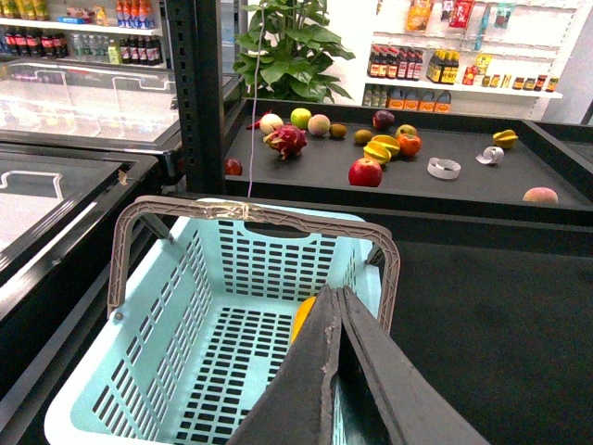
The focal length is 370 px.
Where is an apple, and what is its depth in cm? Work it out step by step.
Pixel: (365, 173)
Opposite edges: (349, 170), (382, 173)
Span in pixels = √((382 - 349)² + (173 - 170)²) = 33 px
Physical span ≈ 9.2 cm
Distance = focal length · physical span / span in pixels = 370 · 9.2 / 33 = 103.2 cm
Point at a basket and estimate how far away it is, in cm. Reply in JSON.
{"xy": [183, 356], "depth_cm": 53.9}
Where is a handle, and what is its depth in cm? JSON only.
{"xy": [146, 204], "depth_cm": 37.1}
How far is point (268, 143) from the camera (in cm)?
118.6
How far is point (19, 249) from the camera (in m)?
0.534
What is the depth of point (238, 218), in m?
0.357
